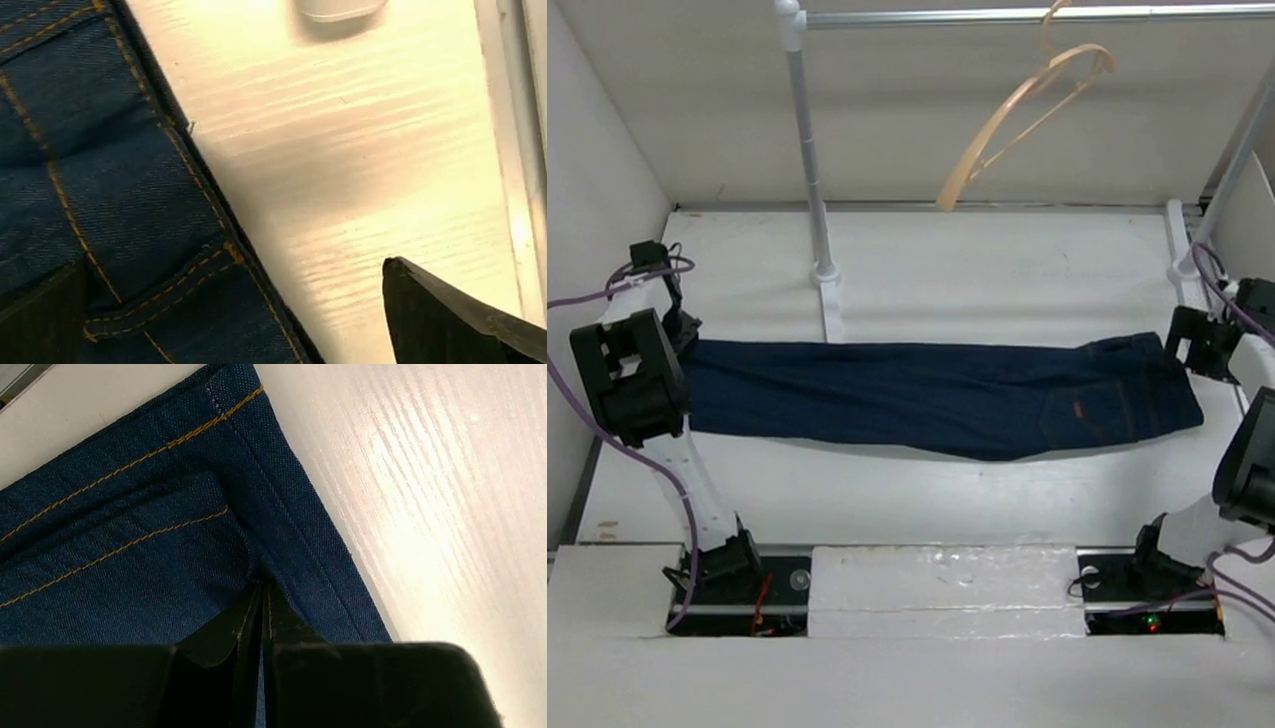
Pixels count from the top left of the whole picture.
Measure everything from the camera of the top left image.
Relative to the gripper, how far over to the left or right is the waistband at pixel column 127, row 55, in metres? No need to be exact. 0.03 metres to the left
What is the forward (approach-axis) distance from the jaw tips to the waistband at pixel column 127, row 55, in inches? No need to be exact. 2 inches
